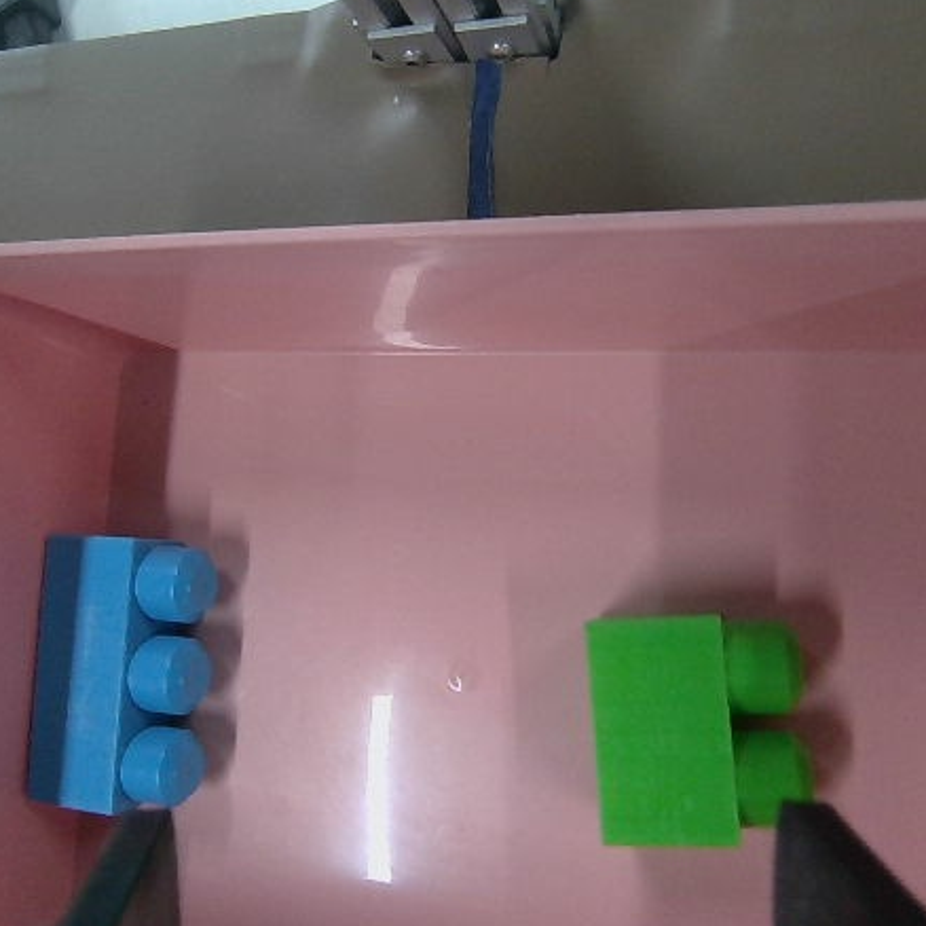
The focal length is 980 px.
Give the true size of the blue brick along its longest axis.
9.3 cm
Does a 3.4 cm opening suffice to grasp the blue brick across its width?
no
